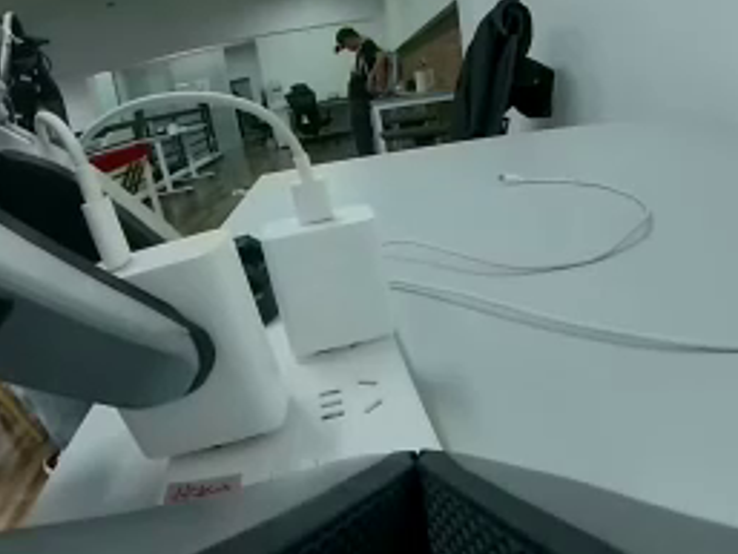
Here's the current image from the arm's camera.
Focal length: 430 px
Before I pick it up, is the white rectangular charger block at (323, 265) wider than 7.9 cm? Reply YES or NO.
NO.
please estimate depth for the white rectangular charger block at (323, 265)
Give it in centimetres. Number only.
17.2
